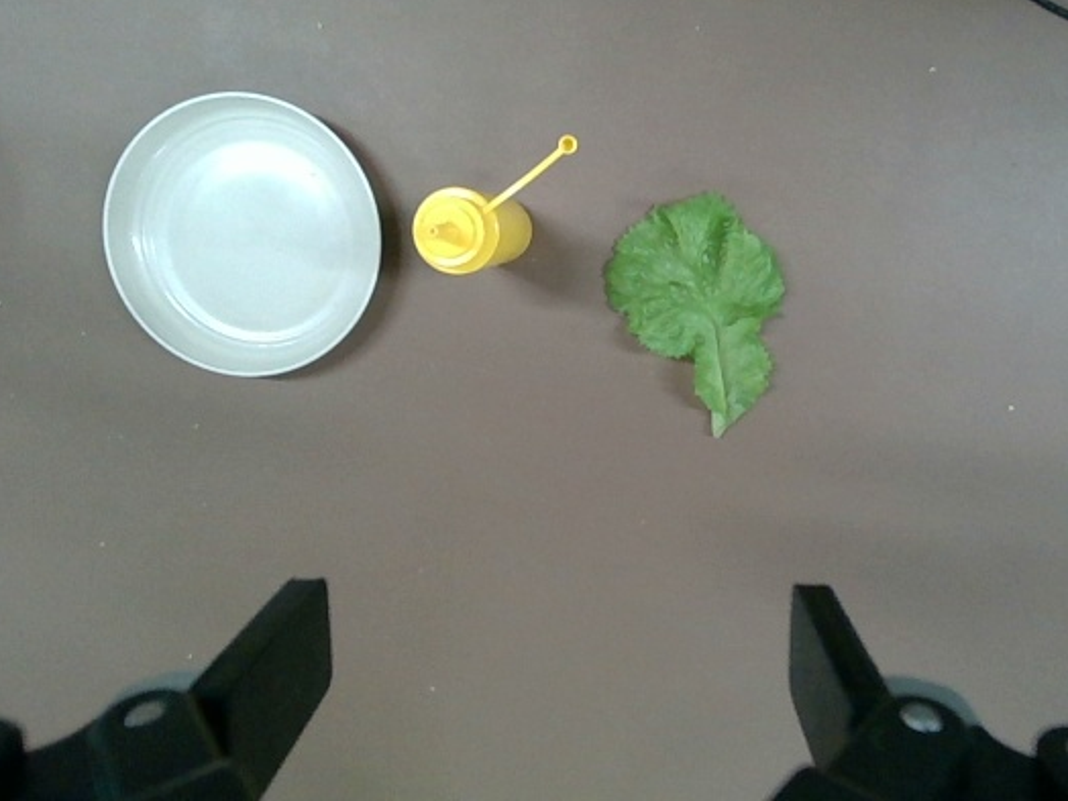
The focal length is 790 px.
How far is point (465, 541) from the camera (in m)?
0.595
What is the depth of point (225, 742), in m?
0.112
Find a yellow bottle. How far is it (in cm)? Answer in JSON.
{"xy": [465, 231], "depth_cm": 41.9}
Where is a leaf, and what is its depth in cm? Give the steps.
Pixel: (691, 280)
Opposite edges: (644, 220), (770, 376)
Span in pixels = √((770 − 644)² + (376 − 220)²) = 201 px
Actual span ≈ 14.2 cm
Distance = focal length × actual span ÷ span in pixels = 790 × 14.2 ÷ 201 = 55.8 cm
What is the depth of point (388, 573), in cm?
60.0
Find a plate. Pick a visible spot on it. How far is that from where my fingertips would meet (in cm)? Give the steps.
Where the fingertips would meet: at (566, 602), depth ≈ 16.4 cm
Plate: at (239, 215), depth ≈ 56.8 cm
Forward = object depth − fingertip depth = 56.8 − 16.4 = 40.4 cm
Right of the fingertips ≈ -26.3 cm
Down from the fingertips ≈ -13.2 cm
Distance = √(forward² + right² + down²) = √(40.4² + (-26.3)² + (-13.2)²) = 50.0 cm
